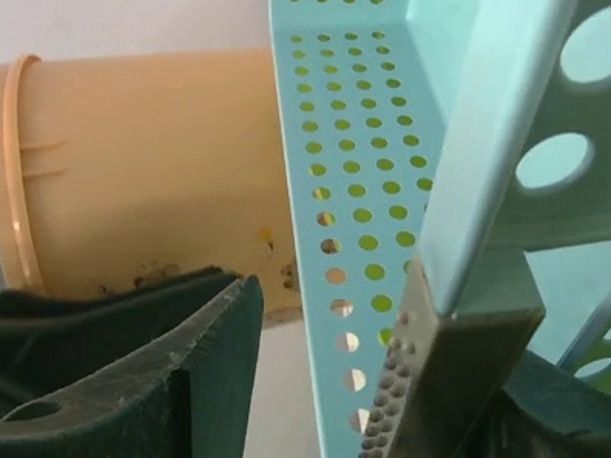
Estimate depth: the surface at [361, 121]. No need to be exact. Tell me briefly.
Looks like 30 cm.
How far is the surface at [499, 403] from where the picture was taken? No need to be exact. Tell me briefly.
The surface at [499, 403] sits about 7 cm away.
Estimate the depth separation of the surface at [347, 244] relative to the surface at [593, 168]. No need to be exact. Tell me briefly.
About 16 cm further away.
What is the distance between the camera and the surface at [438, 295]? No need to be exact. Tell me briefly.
8 cm.
